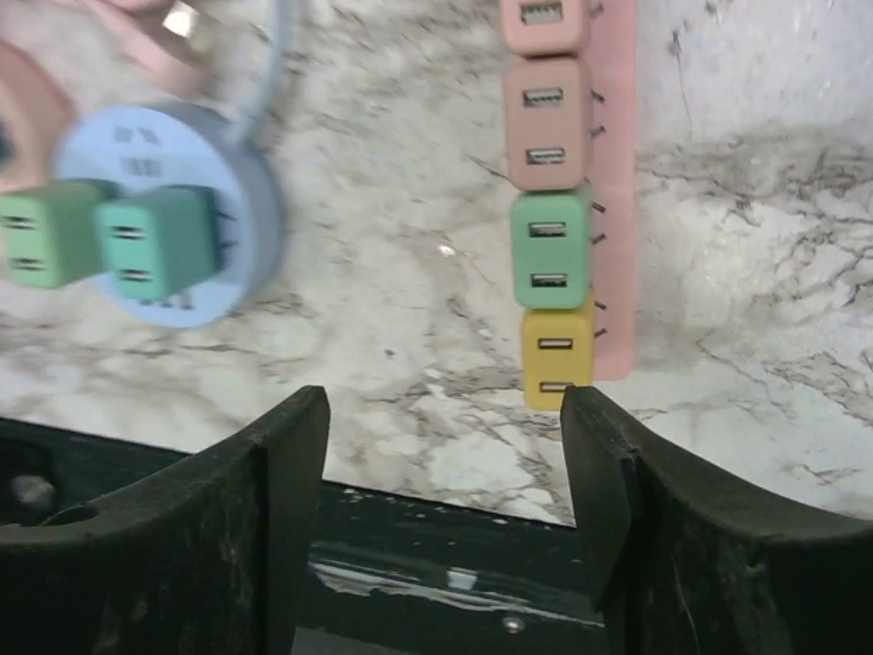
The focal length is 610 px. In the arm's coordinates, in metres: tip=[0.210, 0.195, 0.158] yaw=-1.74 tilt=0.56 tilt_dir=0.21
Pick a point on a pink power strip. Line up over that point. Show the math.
Pink power strip: at (615, 165)
Where the gripper would land: (529, 254)
Error right in the picture ~ 0.036 m
Error up in the picture ~ 0.045 m
Picture right, in the arm's axes = (cos(yaw), sin(yaw)) = (cos(-1.74), sin(-1.74)) = (-0.168, -0.986)
Picture up, in the arm's axes = (-sin(yaw), cos(yaw)) = (0.986, -0.168)
Move = error right * picture right + error up * picture up = 0.036 * (-0.168, -0.986) + 0.045 * (0.986, -0.168) = (0.038, -0.043) m
Goal = tip + move = (0.210, 0.195) + (0.038, -0.043) = (0.248, 0.152) m
Length of the move = sqrt(0.038**2 + (-0.043)**2) = 0.057 m
Lined up before moving (within 0.02 m)? 0.057 >= 0.02, so no
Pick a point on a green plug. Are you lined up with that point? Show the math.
Green plug: at (551, 252)
Where the gripper would land: (529, 254)
Error right in the picture ~ 0.017 m
Error up in the picture ~ 0.020 m
Picture right, in the arm's axes = (cos(yaw), sin(yaw)) = (cos(-1.74), sin(-1.74)) = (-0.168, -0.986)
Picture up, in the arm's axes = (-sin(yaw), cos(yaw)) = (0.986, -0.168)
Move = error right * picture right + error up * picture up = 0.017 * (-0.168, -0.986) + 0.020 * (0.986, -0.168) = (0.017, -0.020) m
Goal = tip + move = (0.210, 0.195) + (0.017, -0.020) = (0.227, 0.175) m
Length of the move = sqrt(0.017**2 + (-0.020)**2) = 0.026 m
Lined up (within 0.02 m)? 0.026 >= 0.02, so no
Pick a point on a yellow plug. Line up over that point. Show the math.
Yellow plug: at (558, 351)
Where the gripper would land: (529, 254)
Error right in the picture ~ 0.020 m
Error up in the picture ~ -0.017 m
Picture right, in the arm's axes = (cos(yaw), sin(yaw)) = (cos(-1.74), sin(-1.74)) = (-0.168, -0.986)
Picture up, in the arm's axes = (-sin(yaw), cos(yaw)) = (0.986, -0.168)
Move = error right * picture right + error up * picture up = 0.020 * (-0.168, -0.986) + (-0.017) * (0.986, -0.168) = (-0.020, -0.017) m
Goal = tip + move = (0.210, 0.195) + (-0.020, -0.017) = (0.190, 0.178) m
Length of the move = sqrt((-0.020)**2 + (-0.017)**2) = 0.026 m
Lined up before moving (within 0.02 m)? 0.026 >= 0.02, so no
